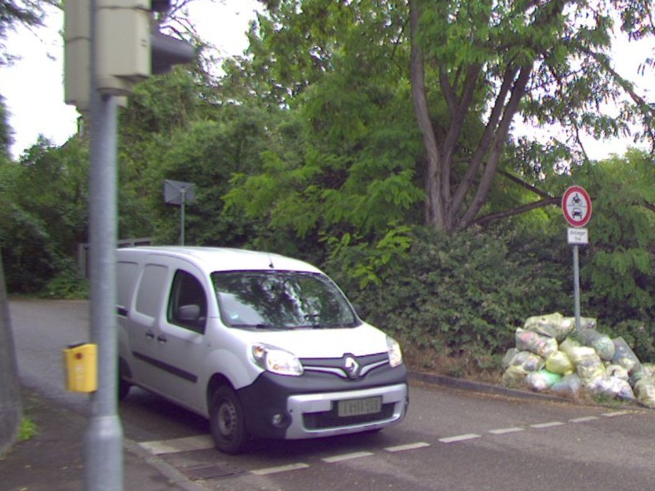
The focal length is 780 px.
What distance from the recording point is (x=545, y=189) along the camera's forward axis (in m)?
14.5

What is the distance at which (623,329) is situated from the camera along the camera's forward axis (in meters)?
11.2

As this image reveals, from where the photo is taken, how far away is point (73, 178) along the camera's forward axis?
91.5 feet

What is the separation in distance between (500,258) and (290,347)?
6.72m

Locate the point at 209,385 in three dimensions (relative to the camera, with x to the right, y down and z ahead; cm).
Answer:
(-107, 127, 760)

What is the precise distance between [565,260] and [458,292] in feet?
9.20

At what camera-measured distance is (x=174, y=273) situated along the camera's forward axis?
8629 millimetres

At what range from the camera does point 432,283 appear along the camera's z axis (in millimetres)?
12777

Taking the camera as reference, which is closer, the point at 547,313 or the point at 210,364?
the point at 210,364

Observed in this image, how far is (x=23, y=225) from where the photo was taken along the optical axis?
26.6m

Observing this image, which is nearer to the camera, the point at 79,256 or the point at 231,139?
the point at 231,139

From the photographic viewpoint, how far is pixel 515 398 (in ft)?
33.3

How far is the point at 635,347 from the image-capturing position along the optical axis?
10.6 meters

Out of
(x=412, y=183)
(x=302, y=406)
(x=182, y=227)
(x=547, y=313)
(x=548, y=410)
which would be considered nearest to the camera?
(x=302, y=406)

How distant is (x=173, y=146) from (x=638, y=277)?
47.7 feet

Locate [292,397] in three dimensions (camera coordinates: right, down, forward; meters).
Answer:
(-0.28, 1.26, 6.84)

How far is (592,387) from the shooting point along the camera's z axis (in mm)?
10030

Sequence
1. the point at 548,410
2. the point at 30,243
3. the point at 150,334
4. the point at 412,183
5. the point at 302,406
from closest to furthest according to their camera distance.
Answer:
the point at 302,406
the point at 150,334
the point at 548,410
the point at 412,183
the point at 30,243

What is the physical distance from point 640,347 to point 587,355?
1.67 meters

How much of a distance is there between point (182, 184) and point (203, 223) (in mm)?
1069

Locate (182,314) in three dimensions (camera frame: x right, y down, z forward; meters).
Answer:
(-1.32, 0.63, 7.69)

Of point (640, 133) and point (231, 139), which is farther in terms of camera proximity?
point (231, 139)

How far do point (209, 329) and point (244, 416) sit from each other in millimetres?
982
